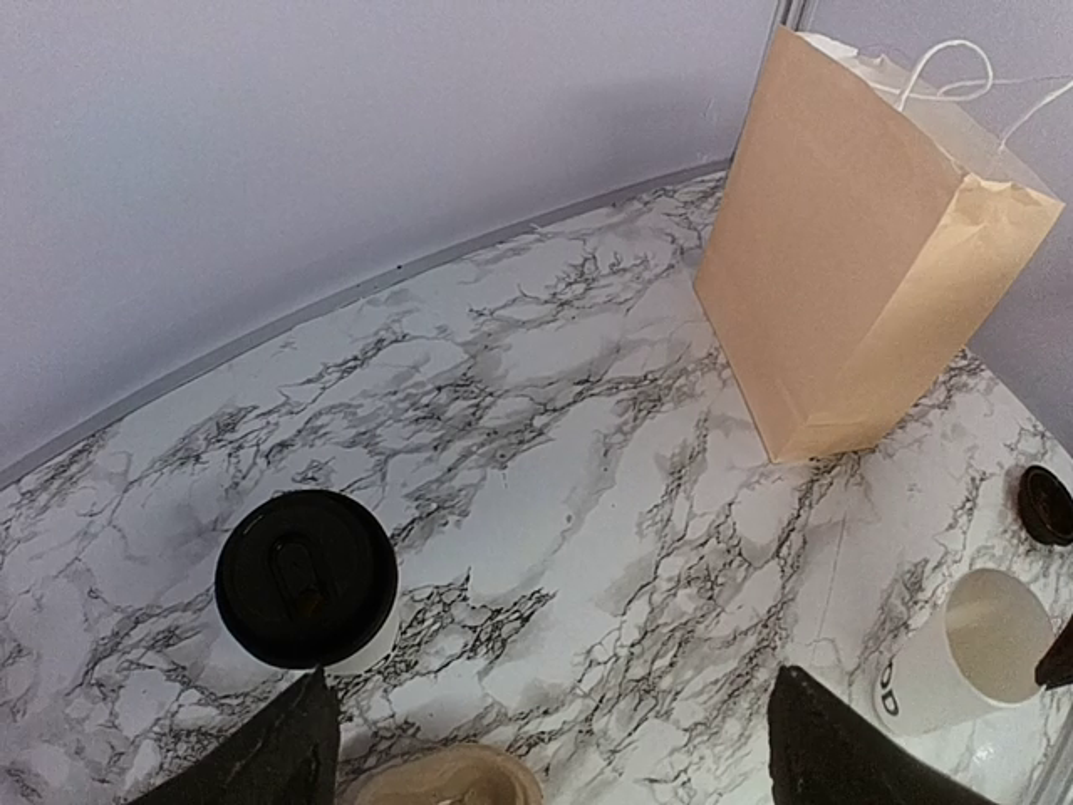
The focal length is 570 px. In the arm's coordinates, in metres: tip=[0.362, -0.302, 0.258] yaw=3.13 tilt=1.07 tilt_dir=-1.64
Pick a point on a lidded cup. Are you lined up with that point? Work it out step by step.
Lidded cup: at (305, 576)
Going straight down, the gripper lands at: (516, 752)
Offset right in the picture ≈ -0.097 m
Offset up in the picture ≈ 0.066 m
Picture right, in the arm's axes = (cos(yaw), sin(yaw)) = (cos(3.13), sin(3.13)) = (-1.000, 0.012)
Picture up, in the arm's axes = (-sin(yaw), cos(yaw)) = (-0.012, -1.000)
Move = offset right × picture right + offset up × picture up = -0.097 × (-1.000, 0.012) + 0.066 × (-0.012, -1.000) = (0.096, -0.067) m
Goal = tip + move = (0.362, -0.302) + (0.096, -0.067) = (0.458, -0.369) m
Distance to move = √(0.096² + (-0.067)²) = 0.117 m
Lined up (within 0.02 m)? 0.117 ≥ 0.02, so no
